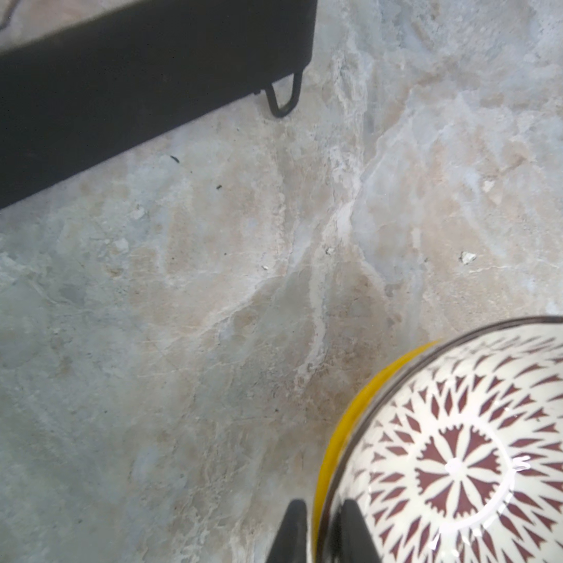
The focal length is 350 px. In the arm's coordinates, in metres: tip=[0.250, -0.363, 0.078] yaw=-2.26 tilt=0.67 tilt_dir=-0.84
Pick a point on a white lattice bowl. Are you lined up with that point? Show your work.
White lattice bowl: pixel (533, 467)
Where the gripper would land, going straight down: (319, 519)
Gap right in the image ≈ 0.084 m
Gap up in the image ≈ 0.006 m
Image right, in the arm's axes = (cos(yaw), sin(yaw)) = (cos(-2.26), sin(-2.26)) = (-0.636, -0.772)
Image up, in the arm's axes = (-sin(yaw), cos(yaw)) = (0.772, -0.636)
Move = gap right * image right + gap up * image up = 0.084 * (-0.636, -0.772) + 0.006 * (0.772, -0.636) = (-0.049, -0.069) m
New position = tip + move = (0.250, -0.363) + (-0.049, -0.069) = (0.201, -0.432) m
Length of the move = sqrt((-0.049)^2 + (-0.069)^2) = 0.085 m
Lined up (within 0.02 m)? 0.085 >= 0.02, so no
